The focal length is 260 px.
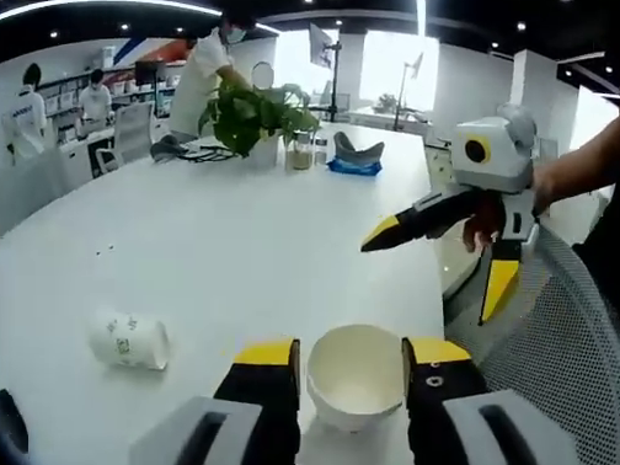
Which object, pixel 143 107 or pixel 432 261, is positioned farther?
pixel 143 107

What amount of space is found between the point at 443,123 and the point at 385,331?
220.59 inches

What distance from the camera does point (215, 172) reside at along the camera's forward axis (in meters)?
0.816

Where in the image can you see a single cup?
(129, 340)

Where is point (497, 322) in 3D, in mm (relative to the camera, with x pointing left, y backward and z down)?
(-238, -260, 124)

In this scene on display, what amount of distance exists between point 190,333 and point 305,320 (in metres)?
0.153

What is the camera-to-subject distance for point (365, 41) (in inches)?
175.98

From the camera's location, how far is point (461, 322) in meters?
0.312

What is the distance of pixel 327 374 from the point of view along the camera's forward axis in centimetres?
17.3

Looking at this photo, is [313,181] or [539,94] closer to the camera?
[313,181]

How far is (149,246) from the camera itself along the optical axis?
44.2 centimetres

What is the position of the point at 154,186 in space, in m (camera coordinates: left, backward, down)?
(0.501, -0.714, -0.136)

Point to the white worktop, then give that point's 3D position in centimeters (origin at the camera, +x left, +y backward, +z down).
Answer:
[233,242], at (14.3, -46.8, 2.0)

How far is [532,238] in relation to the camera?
0.144 metres

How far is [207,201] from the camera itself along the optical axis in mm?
625

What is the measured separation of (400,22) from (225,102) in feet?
17.541

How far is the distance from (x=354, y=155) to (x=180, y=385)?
76.7cm

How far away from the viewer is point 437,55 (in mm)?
4013

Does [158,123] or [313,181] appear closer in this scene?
[313,181]
